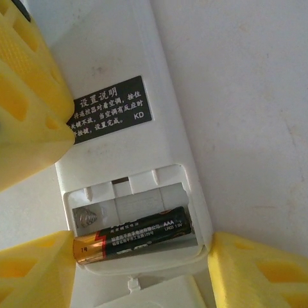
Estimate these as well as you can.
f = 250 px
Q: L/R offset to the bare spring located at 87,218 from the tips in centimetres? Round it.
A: 2 centimeters to the left.
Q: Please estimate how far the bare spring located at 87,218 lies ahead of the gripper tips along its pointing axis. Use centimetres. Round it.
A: 1 centimeter.
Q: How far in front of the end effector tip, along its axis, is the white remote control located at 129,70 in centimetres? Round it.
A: 3 centimeters.
